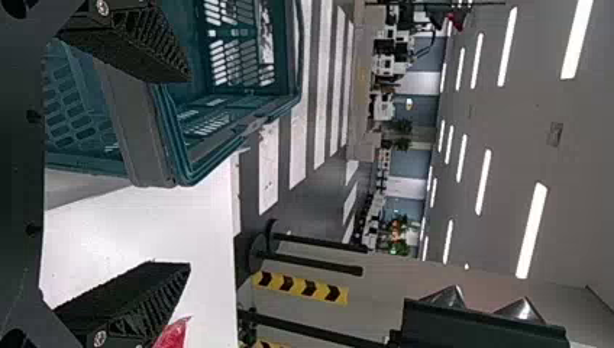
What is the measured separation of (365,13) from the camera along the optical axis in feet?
19.65

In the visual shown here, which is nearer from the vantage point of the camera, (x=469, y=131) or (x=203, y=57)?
(x=203, y=57)

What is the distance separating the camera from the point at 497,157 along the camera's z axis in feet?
17.35

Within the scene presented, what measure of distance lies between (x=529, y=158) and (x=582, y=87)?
1.21 metres

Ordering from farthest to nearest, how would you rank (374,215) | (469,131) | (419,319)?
(374,215) > (469,131) > (419,319)

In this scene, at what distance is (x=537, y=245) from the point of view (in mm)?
3490

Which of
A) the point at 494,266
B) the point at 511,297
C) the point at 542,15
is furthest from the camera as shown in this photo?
the point at 494,266

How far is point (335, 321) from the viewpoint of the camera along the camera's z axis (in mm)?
2482

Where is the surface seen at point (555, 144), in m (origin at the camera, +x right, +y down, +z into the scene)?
(2.689, -0.307, 3.369)

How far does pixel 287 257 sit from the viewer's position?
249.5 centimetres

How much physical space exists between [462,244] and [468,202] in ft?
3.07

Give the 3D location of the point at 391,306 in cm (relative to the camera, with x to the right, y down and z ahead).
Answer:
(63.1, 100.2, 233.5)

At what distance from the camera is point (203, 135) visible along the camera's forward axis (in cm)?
31.5

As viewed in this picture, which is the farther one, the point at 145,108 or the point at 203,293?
the point at 203,293

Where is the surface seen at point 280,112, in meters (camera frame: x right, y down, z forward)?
(-0.035, -0.079, 0.411)

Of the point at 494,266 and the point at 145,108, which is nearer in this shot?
the point at 145,108

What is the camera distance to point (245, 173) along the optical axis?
231.6 centimetres

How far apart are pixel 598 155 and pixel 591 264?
3.006 ft

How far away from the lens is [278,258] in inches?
98.10

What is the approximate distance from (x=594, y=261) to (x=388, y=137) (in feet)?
38.11

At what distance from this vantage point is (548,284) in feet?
8.61

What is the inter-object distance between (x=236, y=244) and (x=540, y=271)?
325.2 cm

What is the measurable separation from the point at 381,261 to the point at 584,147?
7.025 ft
